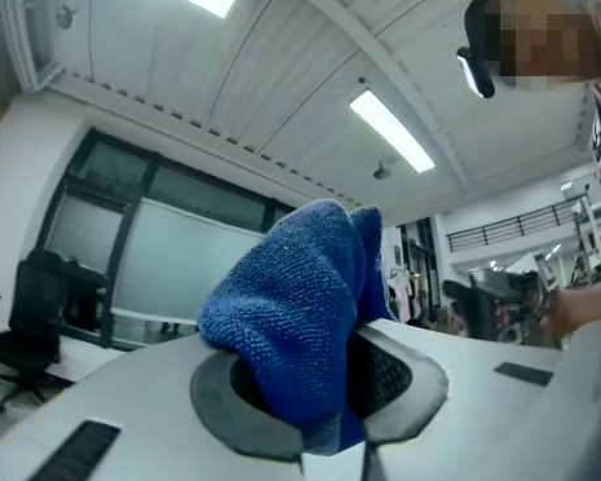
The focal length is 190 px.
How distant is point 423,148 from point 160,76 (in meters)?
2.685

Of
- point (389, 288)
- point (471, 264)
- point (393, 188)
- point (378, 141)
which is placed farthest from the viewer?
point (471, 264)

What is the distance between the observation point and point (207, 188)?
8.346 ft

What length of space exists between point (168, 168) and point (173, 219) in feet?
2.335

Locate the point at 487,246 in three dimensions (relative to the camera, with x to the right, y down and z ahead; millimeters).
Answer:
(7279, 450, 5770)

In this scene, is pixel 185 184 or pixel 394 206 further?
pixel 394 206

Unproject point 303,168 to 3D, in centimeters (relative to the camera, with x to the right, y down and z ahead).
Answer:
(3.0, -102.9, 267.3)

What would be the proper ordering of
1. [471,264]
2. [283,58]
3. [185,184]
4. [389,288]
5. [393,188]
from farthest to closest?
[471,264], [389,288], [393,188], [185,184], [283,58]

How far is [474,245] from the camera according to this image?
6183 millimetres

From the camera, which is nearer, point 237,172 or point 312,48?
point 312,48

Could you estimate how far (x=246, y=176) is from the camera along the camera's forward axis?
2.478 meters

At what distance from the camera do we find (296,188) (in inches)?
110.69

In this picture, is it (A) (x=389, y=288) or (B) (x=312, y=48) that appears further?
(A) (x=389, y=288)

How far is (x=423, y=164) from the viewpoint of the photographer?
5.657 ft

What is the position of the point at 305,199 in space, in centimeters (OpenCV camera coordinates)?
(7.8, -63.4, 298.6)

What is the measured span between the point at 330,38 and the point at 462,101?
1.387m

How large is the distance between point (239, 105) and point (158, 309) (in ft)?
7.787

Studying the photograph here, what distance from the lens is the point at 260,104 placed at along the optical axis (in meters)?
1.673

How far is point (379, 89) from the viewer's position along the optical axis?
1.354 metres

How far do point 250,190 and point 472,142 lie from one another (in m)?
3.103

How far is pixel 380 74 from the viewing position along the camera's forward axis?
1.206 meters

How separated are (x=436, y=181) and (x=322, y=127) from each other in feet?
6.632

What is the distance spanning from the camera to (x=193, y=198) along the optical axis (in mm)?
2412
